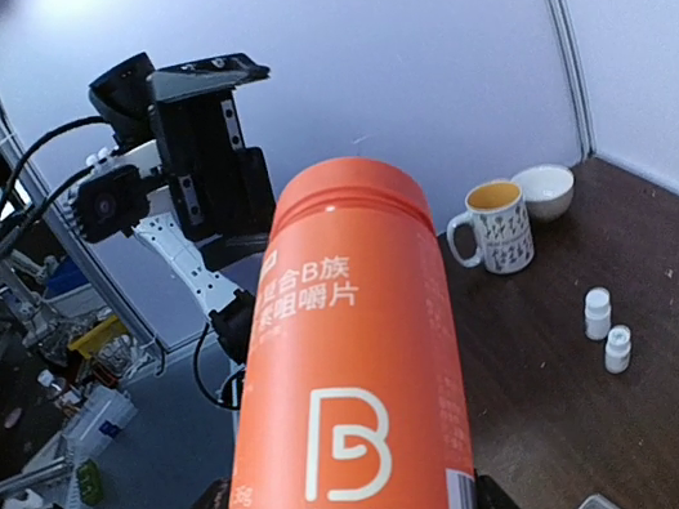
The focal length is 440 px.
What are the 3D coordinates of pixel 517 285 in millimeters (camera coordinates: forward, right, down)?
(612, 264, 45)

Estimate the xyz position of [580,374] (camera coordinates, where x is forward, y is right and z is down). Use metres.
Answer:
(0.446, 0.283, 0.139)

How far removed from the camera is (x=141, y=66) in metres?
0.30

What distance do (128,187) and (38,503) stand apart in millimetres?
767

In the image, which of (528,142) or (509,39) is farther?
(528,142)

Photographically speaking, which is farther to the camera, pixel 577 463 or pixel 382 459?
pixel 577 463

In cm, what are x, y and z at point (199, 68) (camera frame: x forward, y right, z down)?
(22.6, -8.0, -10.6)

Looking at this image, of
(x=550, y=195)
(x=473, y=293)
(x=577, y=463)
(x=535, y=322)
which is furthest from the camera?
(x=550, y=195)

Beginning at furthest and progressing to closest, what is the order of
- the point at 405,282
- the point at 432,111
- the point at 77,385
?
the point at 77,385, the point at 432,111, the point at 405,282

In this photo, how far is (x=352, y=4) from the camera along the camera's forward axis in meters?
0.65

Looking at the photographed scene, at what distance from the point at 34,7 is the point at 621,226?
1024mm

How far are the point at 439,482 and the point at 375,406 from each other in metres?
0.02

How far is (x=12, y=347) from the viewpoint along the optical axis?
3.33 m

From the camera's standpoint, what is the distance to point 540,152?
2.775 ft

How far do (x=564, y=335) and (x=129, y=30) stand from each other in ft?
2.56

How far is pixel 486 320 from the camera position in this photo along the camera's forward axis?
22.91 inches

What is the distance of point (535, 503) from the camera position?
352 millimetres

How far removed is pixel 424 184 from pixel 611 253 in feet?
1.22

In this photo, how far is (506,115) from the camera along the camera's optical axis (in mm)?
795

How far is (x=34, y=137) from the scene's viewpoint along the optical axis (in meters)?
0.61

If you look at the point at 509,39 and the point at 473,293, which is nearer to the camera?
the point at 473,293

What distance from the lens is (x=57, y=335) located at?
3.064ft

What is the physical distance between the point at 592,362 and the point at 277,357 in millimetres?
492
